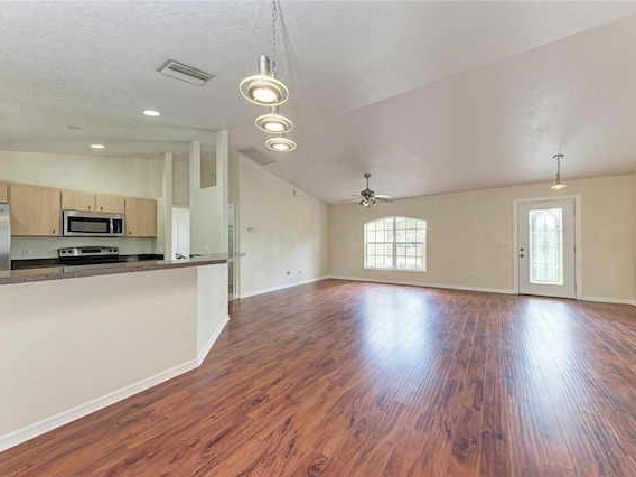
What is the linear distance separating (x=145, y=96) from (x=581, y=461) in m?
4.51

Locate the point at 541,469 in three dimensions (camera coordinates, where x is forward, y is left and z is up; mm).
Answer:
(1389, -1221, -1258)

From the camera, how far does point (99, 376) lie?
2.12m

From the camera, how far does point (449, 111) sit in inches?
136

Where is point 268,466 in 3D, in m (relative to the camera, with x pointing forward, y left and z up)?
(1.51, 0.27, -1.26)

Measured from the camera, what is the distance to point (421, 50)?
2.18 meters

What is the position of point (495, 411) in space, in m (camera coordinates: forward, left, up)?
(1.90, -1.31, -1.27)

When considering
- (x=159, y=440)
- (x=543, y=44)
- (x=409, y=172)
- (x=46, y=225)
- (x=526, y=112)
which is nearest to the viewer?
(x=159, y=440)

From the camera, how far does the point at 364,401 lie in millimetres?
2099

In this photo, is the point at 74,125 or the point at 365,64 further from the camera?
the point at 74,125

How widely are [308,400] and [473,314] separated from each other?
3.65 metres

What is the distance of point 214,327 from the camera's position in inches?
139

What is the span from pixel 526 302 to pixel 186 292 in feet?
20.2

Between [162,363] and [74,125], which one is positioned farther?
[74,125]

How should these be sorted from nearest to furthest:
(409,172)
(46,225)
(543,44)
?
(543,44) → (46,225) → (409,172)

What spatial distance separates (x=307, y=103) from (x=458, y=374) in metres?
3.25

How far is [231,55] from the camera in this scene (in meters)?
2.27

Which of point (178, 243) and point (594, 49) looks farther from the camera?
point (178, 243)

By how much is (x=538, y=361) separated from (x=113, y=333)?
3.95m

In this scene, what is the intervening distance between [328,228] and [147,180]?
5.35m

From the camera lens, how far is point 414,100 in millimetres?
3303

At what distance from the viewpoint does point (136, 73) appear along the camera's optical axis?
2486 millimetres

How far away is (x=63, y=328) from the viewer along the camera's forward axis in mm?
1962
